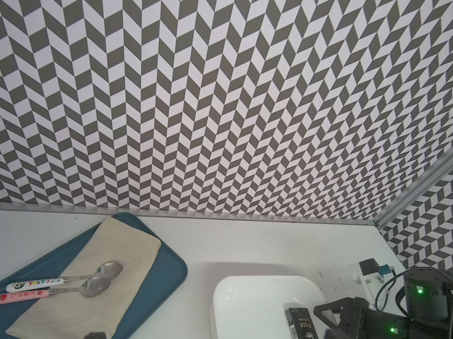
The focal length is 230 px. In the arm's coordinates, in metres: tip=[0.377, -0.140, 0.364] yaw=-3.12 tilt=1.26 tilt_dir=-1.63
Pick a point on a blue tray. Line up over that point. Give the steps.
Blue tray: at (162, 272)
Spot straight below the gripper: below the image
Gap right in the image: about 0.014 m
Gap up in the image: about 0.213 m
Image right, in the arm's axes = (cos(yaw), sin(yaw)) = (cos(-3.12), sin(-3.12)) = (-1.000, -0.022)
Image up, in the arm's axes = (-sin(yaw), cos(yaw)) = (0.022, -1.000)
Move = gap right * image right + gap up * image up = 0.014 * (-1.000, -0.022) + 0.213 * (0.022, -1.000) = (-0.009, -0.213) m
New position = tip + move = (0.377, -0.140) + (-0.009, -0.213) = (0.368, -0.353) m
Length of the move = sqrt((-0.009)^2 + (-0.213)^2) = 0.213 m
Lined up before moving (within 0.02 m)? 0.213 >= 0.02, so no
